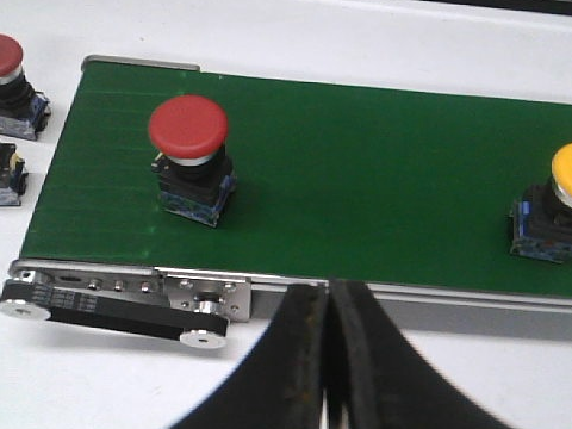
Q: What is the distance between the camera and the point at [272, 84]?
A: Approx. 399 millimetres.
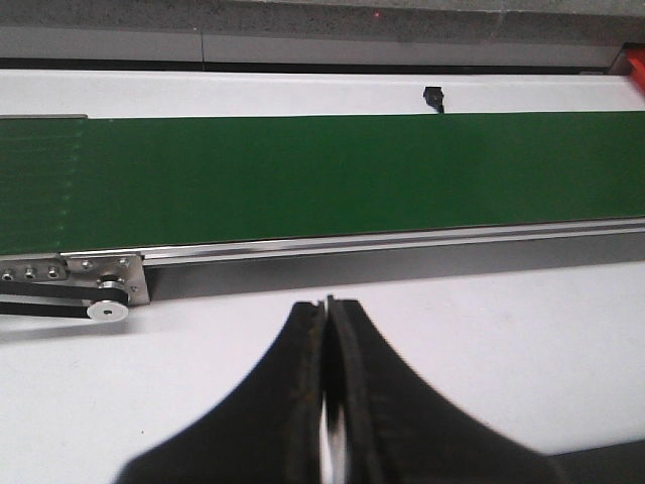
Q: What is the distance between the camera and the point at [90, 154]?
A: Approx. 412 millimetres.
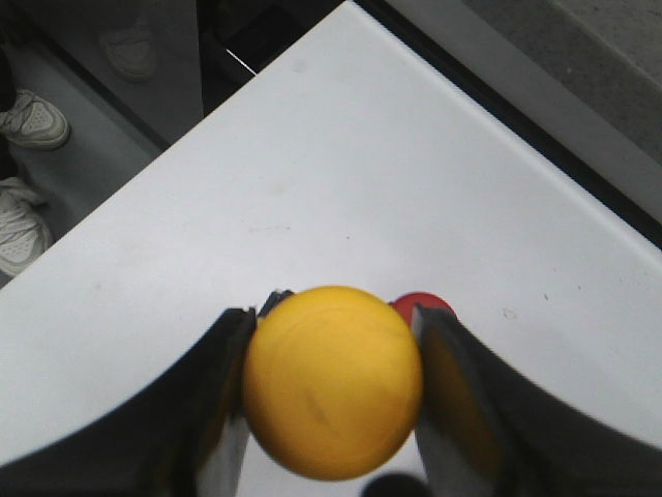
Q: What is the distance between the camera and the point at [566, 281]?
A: Approx. 340 millimetres.
